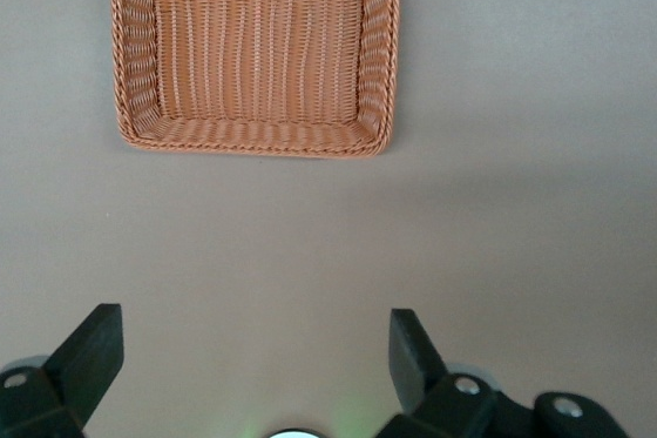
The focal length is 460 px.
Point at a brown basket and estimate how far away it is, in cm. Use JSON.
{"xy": [254, 49], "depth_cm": 60.5}
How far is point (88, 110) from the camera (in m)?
0.63
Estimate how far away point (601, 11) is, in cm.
58.4
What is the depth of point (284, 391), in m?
0.70
